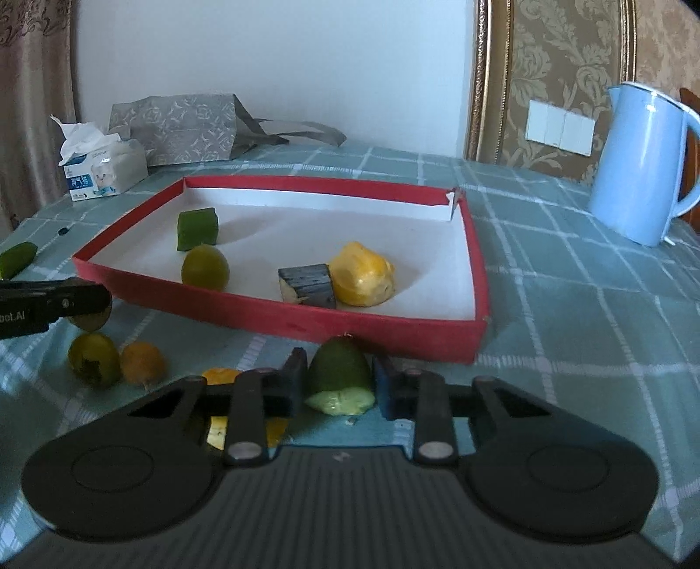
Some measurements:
I'm trying to figure out how much farther back the white floor at (253, 267) is than the green fruit at (94, 359). Any idea, in centimeters? Just the number. -> 11.5
I'm trying to figure out how much farther back the bench at (569, 328) is than the point at (375, 324). Any idea, in centimeters? Just the number. -> 3.2
I'm trying to figure out how much farther back the point at (250, 188) is than the point at (589, 275). Any idea, in centimeters? Just the number. -> 9.1
I'm trying to figure out how much farther back the point at (400, 174) is than the point at (156, 221). Any idea, in centimeters? Just the number. -> 14.1
Which is farther out, the point at (604, 206) or the point at (120, 380)? -> point at (604, 206)
What's the spatial distance between the green fruit at (94, 359) and the bench at (569, 328), in centimeters? Just the number. -> 31.4
